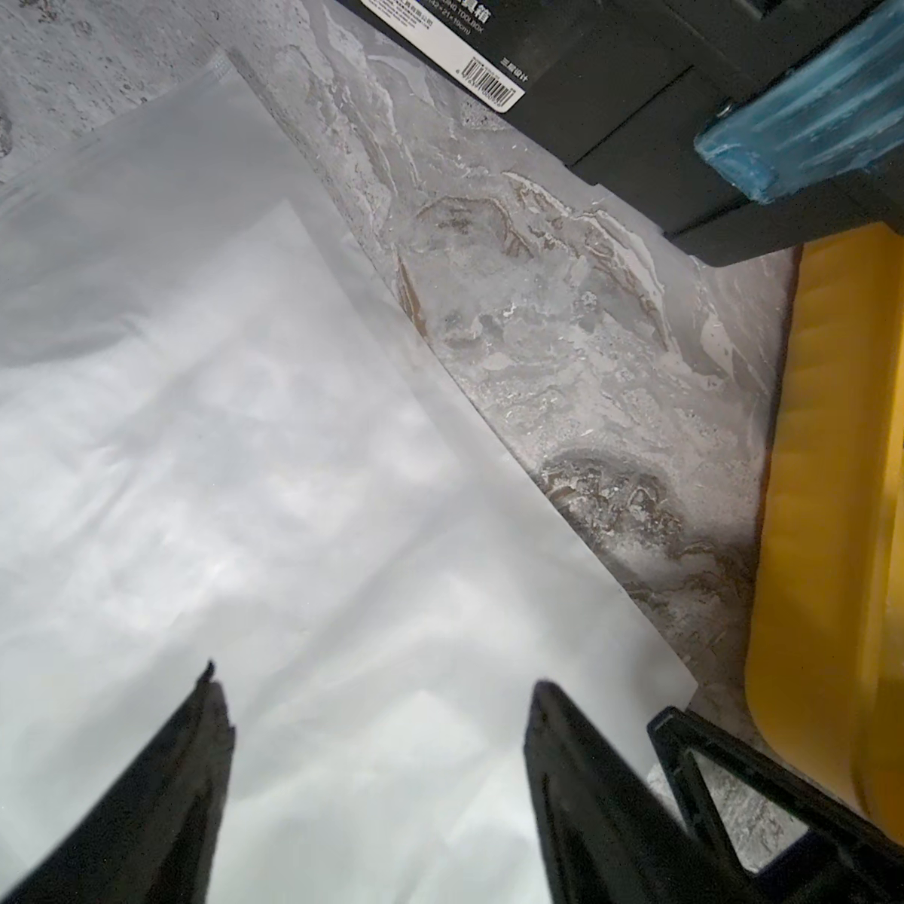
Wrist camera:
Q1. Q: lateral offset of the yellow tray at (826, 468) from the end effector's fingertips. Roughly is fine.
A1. 9 in right or so.

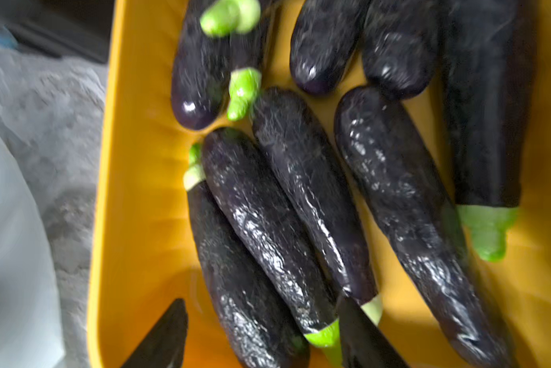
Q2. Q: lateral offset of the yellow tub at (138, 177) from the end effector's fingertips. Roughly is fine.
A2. 4 in left or so.

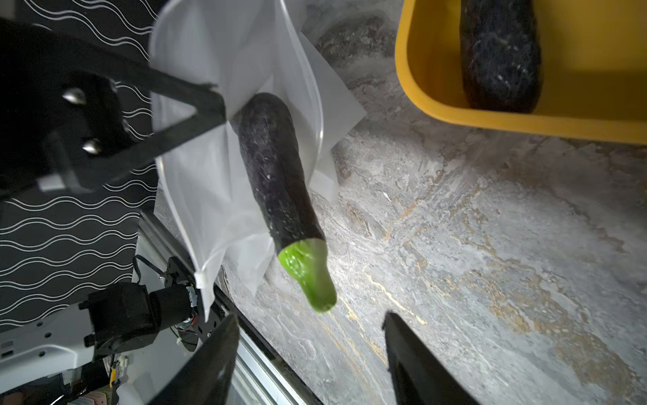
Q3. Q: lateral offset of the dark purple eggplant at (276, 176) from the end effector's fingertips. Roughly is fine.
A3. 1 in left or so.

